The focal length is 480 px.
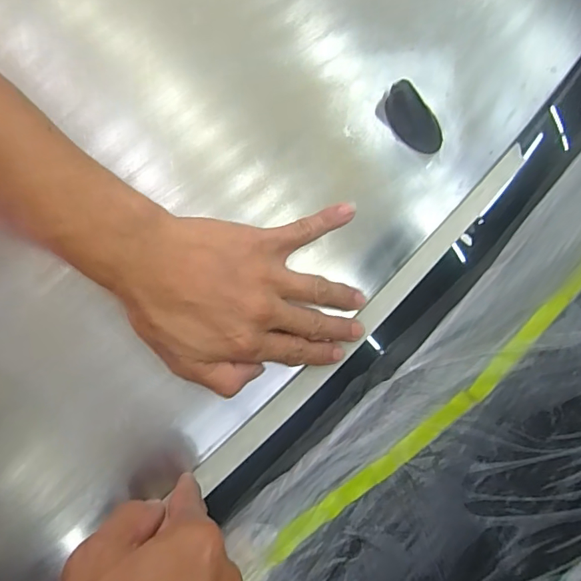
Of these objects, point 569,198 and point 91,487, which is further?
point 569,198

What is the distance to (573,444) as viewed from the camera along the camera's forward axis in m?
0.426

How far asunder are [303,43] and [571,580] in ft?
1.691

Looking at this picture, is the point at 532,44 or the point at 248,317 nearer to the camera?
the point at 248,317

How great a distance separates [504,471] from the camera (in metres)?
0.400

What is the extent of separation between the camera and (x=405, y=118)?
0.393 meters

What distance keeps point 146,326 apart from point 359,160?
21.4 centimetres

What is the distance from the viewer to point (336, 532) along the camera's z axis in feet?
1.156

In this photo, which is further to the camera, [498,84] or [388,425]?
[498,84]

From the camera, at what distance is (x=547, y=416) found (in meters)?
0.416

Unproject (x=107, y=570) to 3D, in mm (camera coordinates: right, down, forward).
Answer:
(-81, 124, 213)

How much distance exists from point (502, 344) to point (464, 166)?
0.155 m

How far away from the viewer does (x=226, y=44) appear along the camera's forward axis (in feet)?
1.247

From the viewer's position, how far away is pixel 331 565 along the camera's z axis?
0.352 metres

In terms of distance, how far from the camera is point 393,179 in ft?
1.300

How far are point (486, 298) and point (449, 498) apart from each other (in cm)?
16.1

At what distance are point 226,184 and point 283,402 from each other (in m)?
0.169

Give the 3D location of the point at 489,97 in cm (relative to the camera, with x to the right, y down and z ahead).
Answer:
(18.1, -17.5, 43.6)

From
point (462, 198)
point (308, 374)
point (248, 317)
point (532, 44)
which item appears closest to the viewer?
point (248, 317)

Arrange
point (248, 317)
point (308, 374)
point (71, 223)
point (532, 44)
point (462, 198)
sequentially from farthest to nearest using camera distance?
1. point (532, 44)
2. point (462, 198)
3. point (308, 374)
4. point (248, 317)
5. point (71, 223)

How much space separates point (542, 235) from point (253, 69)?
277mm

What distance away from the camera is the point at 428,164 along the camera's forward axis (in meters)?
0.406

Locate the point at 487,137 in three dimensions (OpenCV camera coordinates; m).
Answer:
(0.175, -0.136, 0.427)
